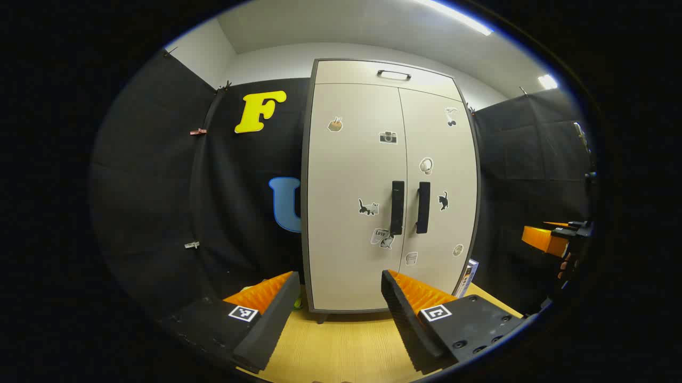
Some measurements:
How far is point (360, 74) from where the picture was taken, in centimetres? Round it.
42 cm

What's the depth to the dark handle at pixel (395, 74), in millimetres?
423 mm

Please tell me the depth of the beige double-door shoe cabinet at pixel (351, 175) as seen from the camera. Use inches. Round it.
17 in

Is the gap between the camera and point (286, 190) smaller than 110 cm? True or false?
true

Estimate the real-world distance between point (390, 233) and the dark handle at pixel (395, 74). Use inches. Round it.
23 in

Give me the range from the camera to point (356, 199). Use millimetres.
425 mm

